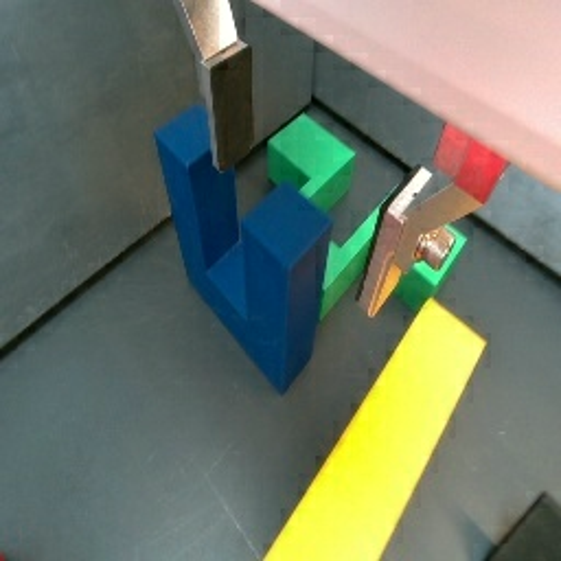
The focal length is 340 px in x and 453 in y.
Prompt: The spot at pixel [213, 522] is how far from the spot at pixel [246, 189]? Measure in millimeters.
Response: 202 mm

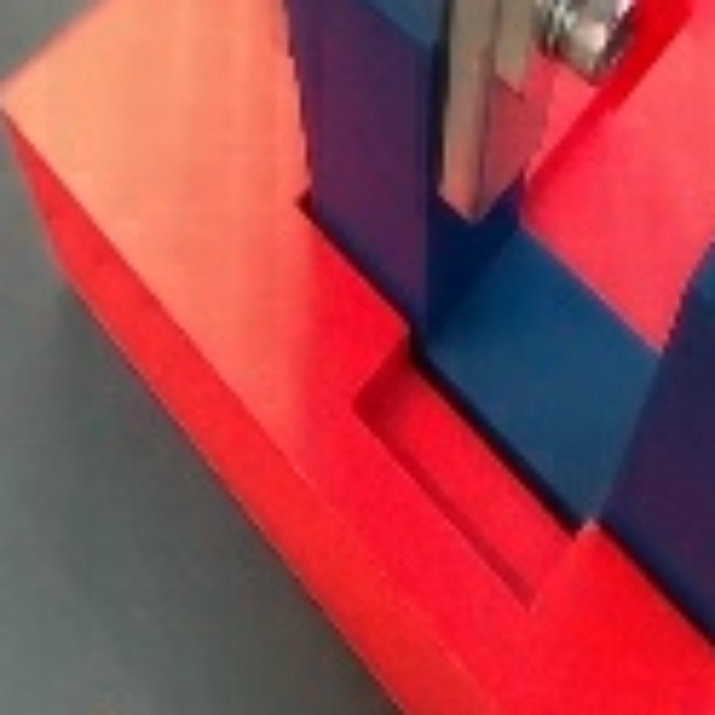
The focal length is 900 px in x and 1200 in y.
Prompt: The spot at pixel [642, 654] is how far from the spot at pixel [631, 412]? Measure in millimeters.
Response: 41 mm

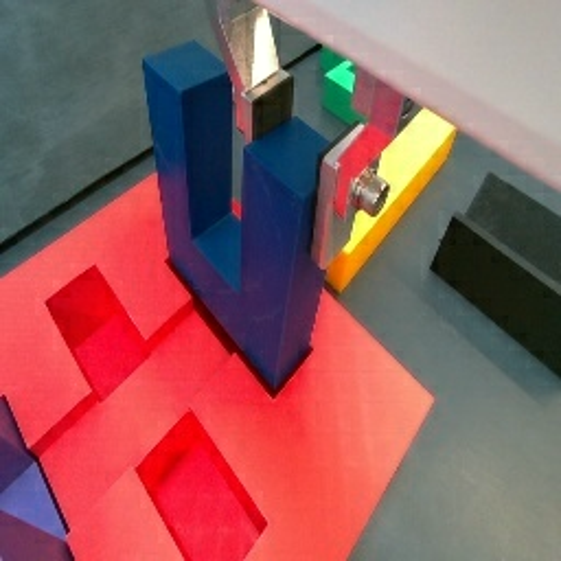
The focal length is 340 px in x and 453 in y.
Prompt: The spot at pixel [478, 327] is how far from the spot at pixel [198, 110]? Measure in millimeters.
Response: 246 mm

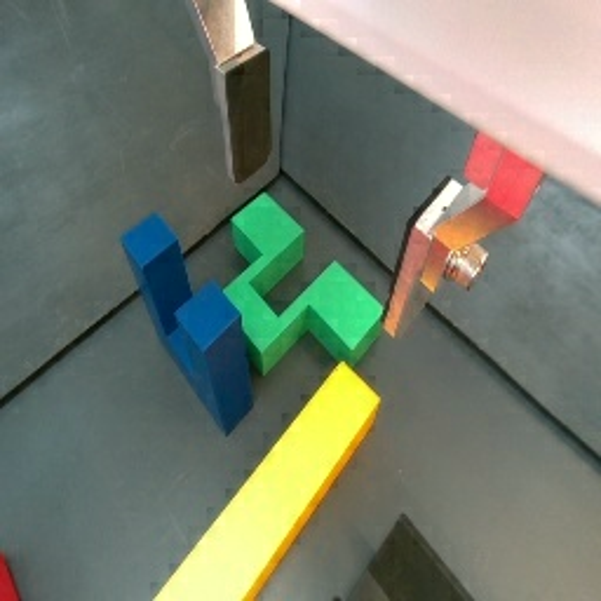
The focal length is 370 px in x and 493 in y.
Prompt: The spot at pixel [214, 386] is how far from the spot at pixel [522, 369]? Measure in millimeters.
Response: 256 mm

